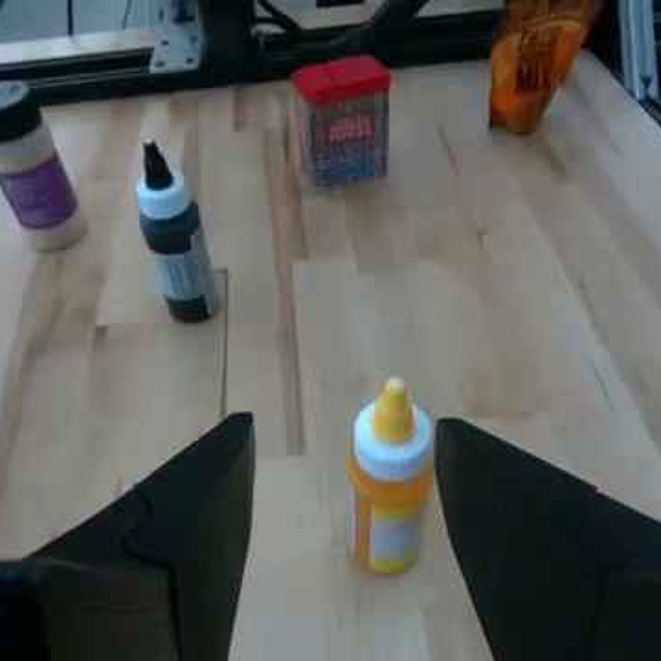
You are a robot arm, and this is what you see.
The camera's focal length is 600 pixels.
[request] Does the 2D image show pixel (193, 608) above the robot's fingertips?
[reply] no
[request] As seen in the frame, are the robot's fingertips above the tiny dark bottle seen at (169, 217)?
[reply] no
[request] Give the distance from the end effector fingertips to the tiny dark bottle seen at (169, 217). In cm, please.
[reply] 24.5
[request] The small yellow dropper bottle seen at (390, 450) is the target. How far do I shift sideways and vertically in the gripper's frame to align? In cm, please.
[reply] right 2.3, then down 5.1
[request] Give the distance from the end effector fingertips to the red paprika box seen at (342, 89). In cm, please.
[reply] 36.4
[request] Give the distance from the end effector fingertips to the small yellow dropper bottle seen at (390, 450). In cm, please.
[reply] 10.0
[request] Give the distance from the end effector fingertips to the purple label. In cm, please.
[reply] 37.5
